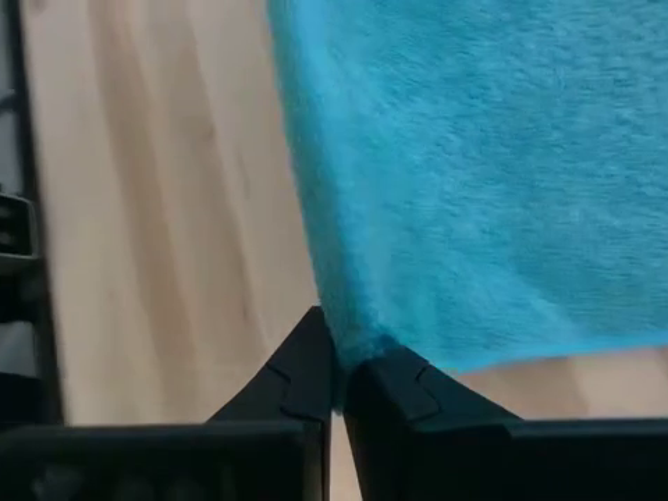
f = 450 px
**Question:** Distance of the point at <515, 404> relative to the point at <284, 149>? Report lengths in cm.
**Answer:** 17.1

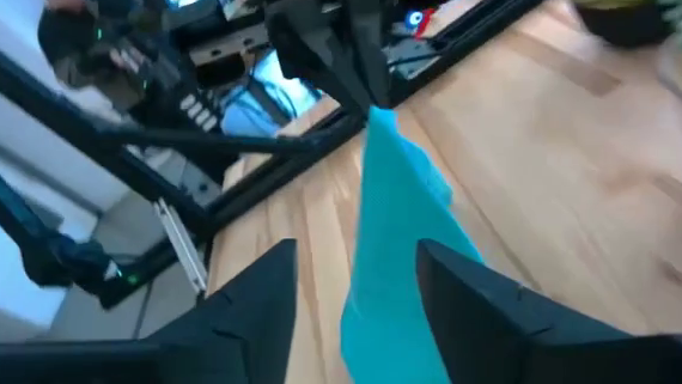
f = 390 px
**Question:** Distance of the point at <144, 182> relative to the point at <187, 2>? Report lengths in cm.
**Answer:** 41.8

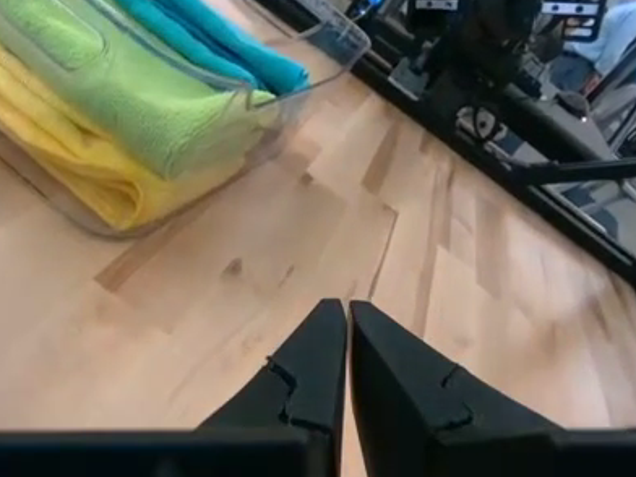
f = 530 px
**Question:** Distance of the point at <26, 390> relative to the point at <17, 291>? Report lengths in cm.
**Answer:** 3.6

